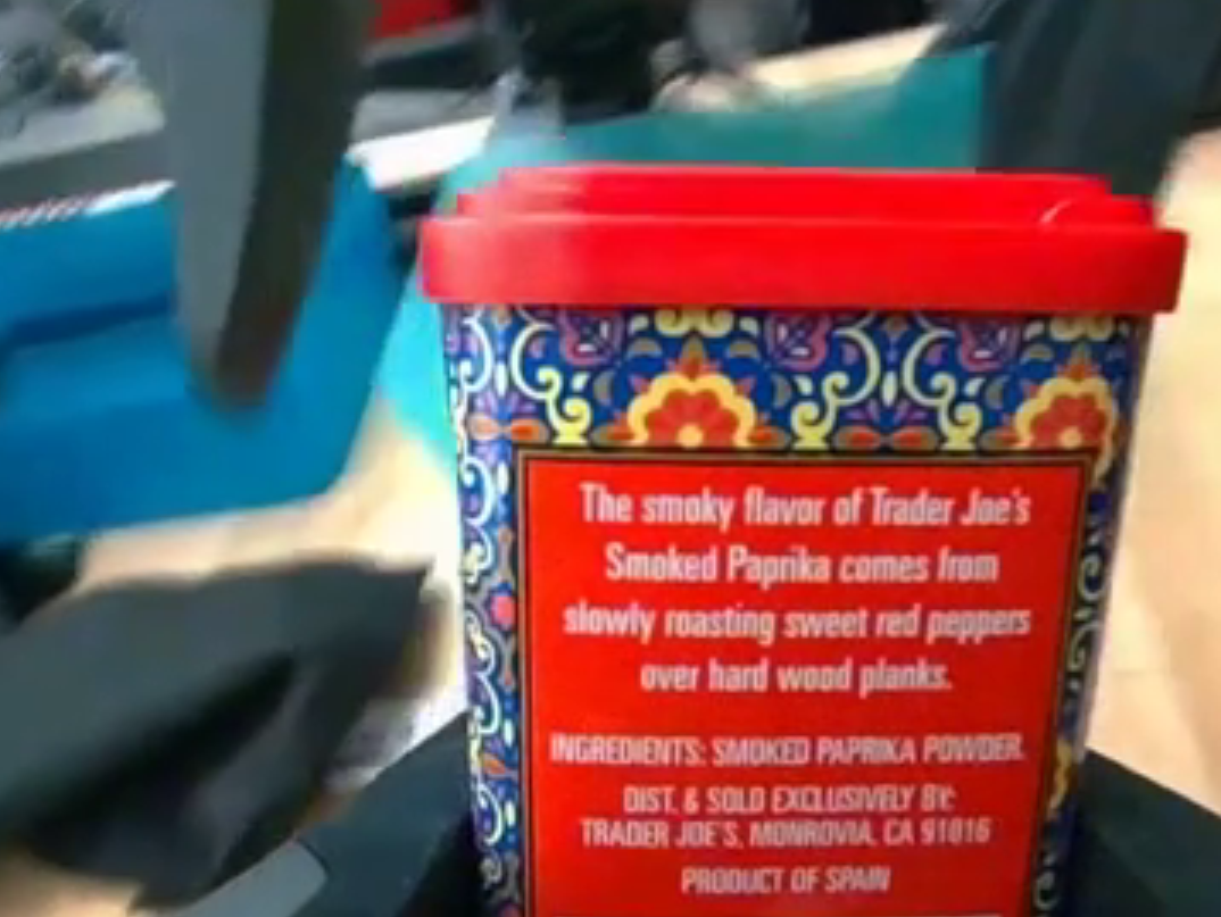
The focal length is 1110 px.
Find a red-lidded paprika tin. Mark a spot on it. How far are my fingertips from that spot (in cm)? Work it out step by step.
Where the fingertips would meet: pixel (732, 766), depth ~ 11.0 cm
Red-lidded paprika tin: pixel (799, 363), depth ~ 6.2 cm
Ahead = object depth - fingertip depth = 6.2 - 11.0 = -4.8 cm
Right of the fingertips ~ -0.1 cm
Down from the fingertips ~ -3.1 cm
Straight-line distance = sqrt(ahead**2 + right**2 + down**2) = sqrt((-4.8)**2 + (-0.1)**2 + (-3.1)**2) = 5.7 cm
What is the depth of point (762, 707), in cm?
6.8
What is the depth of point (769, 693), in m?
0.068
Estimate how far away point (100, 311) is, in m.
0.589
